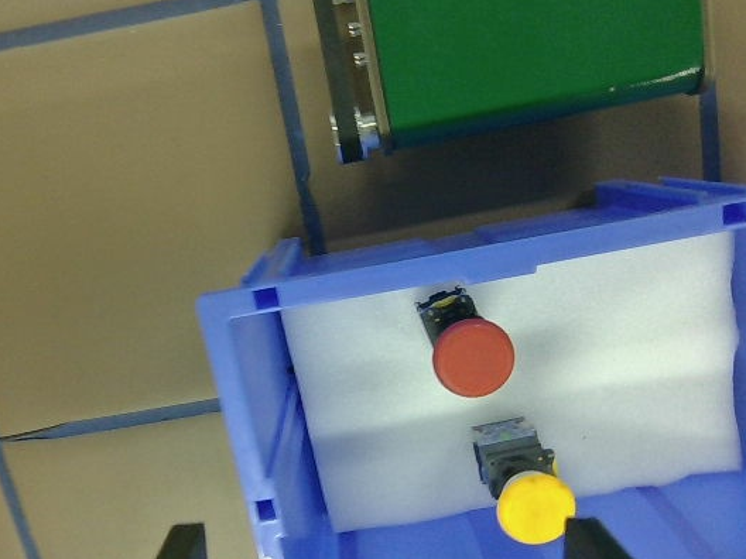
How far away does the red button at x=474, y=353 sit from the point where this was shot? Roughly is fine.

12 in

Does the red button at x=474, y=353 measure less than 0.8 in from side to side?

No

